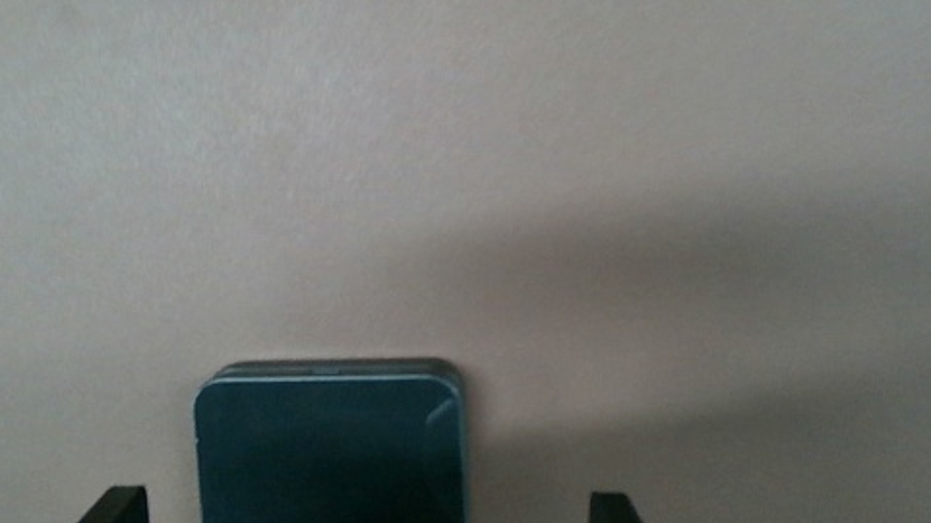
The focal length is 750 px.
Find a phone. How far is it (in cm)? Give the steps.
Location: (331, 461)
Edges: (204, 521), (465, 512)
Span in the image = √((465 − 204)² + (521 − 512)²) = 261 px
Real span ≈ 7.1 cm
Depth = focal length × real span ÷ span in the image = 750 × 7.1 ÷ 261 = 20.4 cm
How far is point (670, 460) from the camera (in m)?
0.21
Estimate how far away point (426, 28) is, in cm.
20.3
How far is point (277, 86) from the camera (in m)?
0.21
